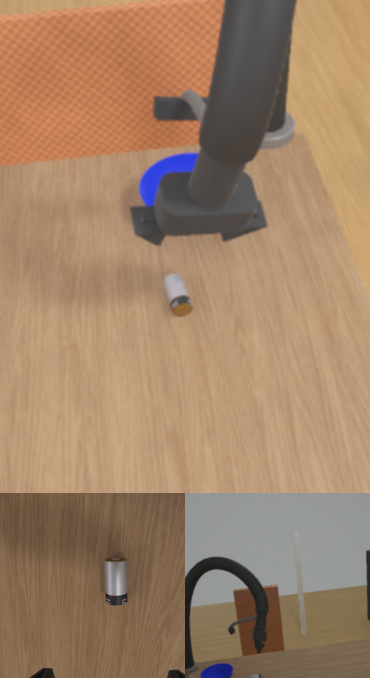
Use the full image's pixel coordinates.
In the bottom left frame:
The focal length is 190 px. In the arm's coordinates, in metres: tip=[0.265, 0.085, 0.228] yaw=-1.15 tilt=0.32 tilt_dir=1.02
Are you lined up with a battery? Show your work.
Battery: pixel (116, 581)
Going straight down, the gripper lands at: (131, 596)
Gap right in the image ≈ -0.014 m
Gap up in the image ≈ 0.027 m
Image right, in the arm's axes = (cos(yaw), sin(yaw)) = (cos(-1.15), sin(-1.15)) = (0.408, -0.913)
Image up, in the arm's axes = (-sin(yaw), cos(yaw)) = (0.913, 0.408)
Move = gap right * image right + gap up * image up = -0.014 * (0.408, -0.913) + 0.027 * (0.913, 0.408) = (0.019, 0.024) m
Target = tip + move = (0.265, 0.085) + (0.019, 0.024) = (0.284, 0.109) m
Length of the move = sqrt(0.019^2 + 0.024^2) = 0.031 m
Lined up (within 0.02 m)? 0.031 >= 0.02, so no
